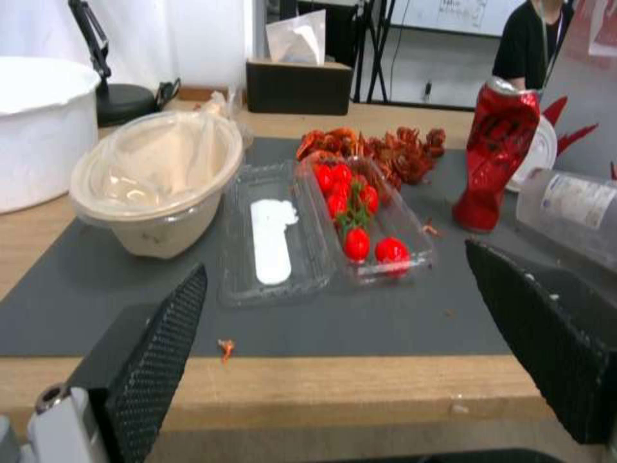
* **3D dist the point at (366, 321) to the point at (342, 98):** 0.51m
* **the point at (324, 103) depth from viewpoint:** 0.69m
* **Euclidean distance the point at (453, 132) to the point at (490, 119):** 0.36m
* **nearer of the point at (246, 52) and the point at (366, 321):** The point at (366, 321)
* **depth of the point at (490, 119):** 0.34m
